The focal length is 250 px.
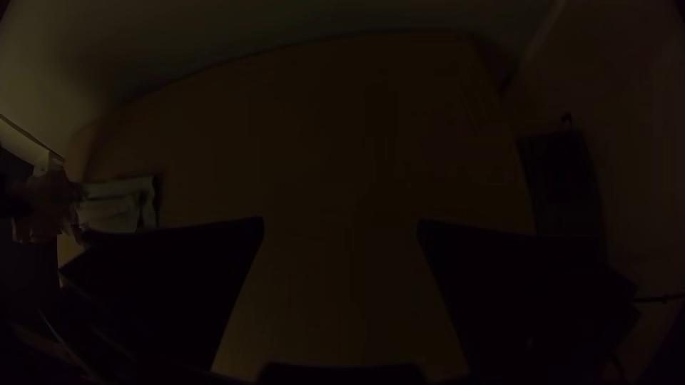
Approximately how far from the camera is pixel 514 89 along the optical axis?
60.2cm

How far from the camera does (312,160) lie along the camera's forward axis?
1.030 ft

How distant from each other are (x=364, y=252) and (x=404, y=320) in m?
0.100

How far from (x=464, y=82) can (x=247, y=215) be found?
0.369 metres

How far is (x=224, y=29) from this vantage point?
1.165 feet

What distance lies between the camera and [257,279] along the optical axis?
0.883 feet

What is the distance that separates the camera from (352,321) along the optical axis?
0.802ft

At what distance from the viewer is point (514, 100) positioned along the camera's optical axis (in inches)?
25.92

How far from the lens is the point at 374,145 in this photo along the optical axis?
31.3 centimetres

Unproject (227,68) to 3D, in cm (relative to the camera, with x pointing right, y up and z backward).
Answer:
(-20.7, 17.2, -39.2)

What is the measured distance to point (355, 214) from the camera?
0.287 metres

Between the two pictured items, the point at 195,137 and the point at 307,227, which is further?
the point at 195,137

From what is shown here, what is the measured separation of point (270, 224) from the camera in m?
0.291

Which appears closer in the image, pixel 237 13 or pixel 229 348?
pixel 229 348

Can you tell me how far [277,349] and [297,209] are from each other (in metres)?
0.191

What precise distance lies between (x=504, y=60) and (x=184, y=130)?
2.439 feet

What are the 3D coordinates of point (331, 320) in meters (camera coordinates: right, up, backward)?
(-0.012, -0.187, -0.247)

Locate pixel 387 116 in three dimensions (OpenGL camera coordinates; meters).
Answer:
(0.063, 0.063, -0.325)

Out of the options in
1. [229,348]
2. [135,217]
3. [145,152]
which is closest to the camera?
[229,348]

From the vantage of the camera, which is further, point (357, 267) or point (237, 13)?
point (237, 13)

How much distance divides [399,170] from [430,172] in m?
0.040

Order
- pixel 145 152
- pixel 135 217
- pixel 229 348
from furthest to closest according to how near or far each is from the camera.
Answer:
pixel 145 152, pixel 135 217, pixel 229 348

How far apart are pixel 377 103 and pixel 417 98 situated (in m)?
0.058
